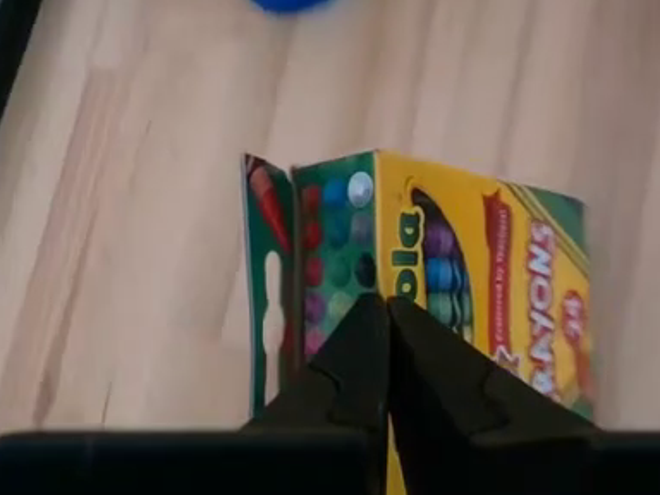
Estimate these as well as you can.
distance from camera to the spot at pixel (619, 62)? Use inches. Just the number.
7.9

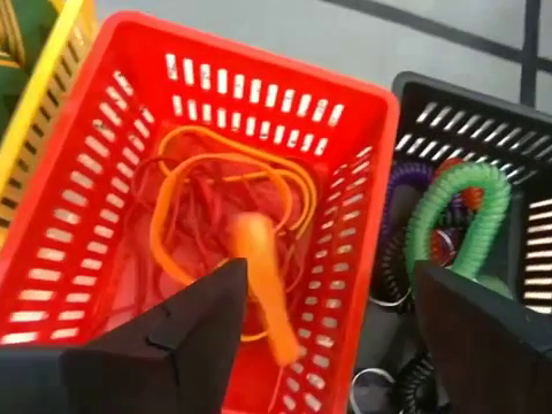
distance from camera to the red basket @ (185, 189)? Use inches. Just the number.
7.1

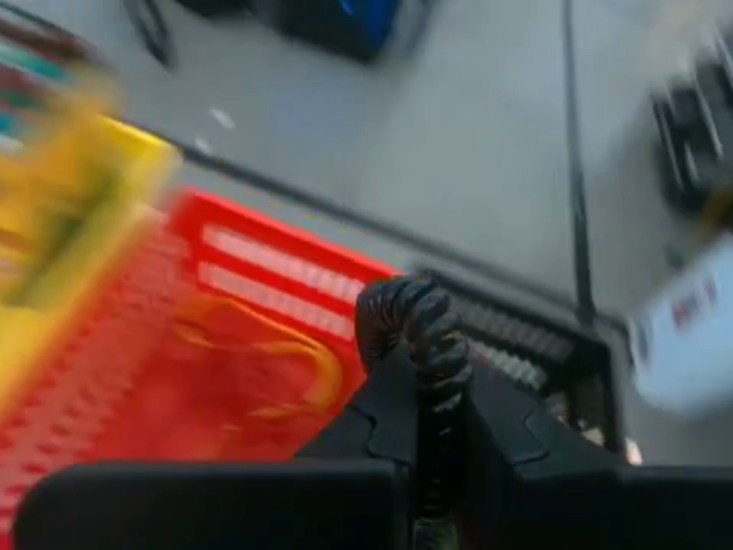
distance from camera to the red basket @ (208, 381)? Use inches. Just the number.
9.1

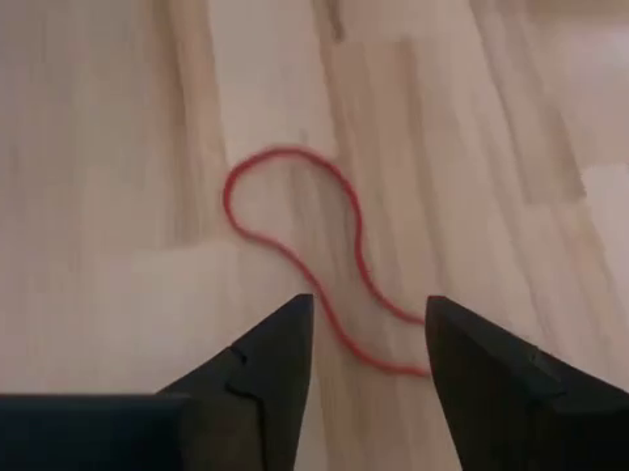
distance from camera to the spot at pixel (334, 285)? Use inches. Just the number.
5.9

